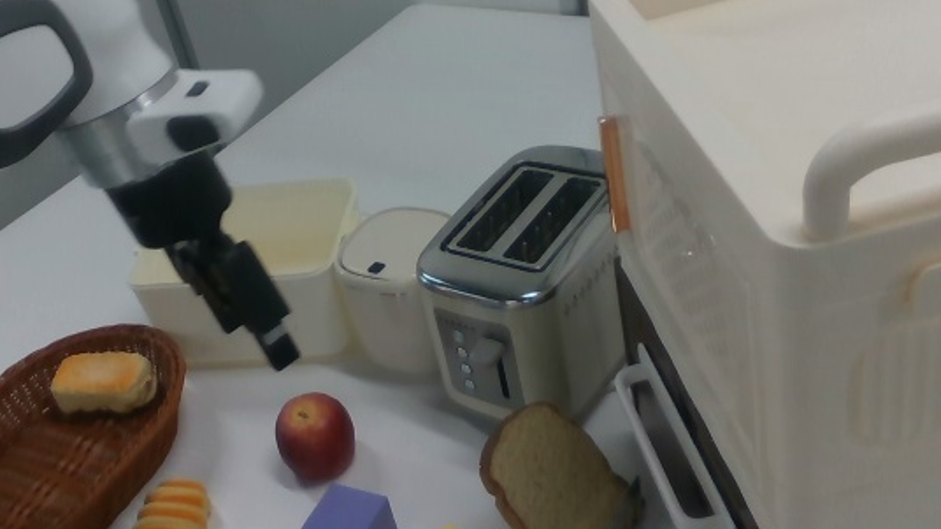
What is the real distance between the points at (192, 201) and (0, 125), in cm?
14.5
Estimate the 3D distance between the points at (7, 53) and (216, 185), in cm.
17.3
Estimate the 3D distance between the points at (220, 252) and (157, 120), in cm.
10.2
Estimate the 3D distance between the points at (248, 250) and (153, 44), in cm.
14.4
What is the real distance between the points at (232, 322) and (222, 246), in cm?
12.1
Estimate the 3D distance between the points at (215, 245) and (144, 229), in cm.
4.7
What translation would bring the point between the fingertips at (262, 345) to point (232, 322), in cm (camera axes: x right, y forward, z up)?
-2.6, 3.3, 1.3
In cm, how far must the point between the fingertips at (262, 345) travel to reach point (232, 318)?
4.5
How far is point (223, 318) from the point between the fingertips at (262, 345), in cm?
4.6
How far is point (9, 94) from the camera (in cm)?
58.4
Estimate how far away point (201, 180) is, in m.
0.70
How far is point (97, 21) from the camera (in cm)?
63.4
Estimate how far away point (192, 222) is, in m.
0.70
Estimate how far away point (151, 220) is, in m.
0.69
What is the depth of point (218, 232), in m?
0.71
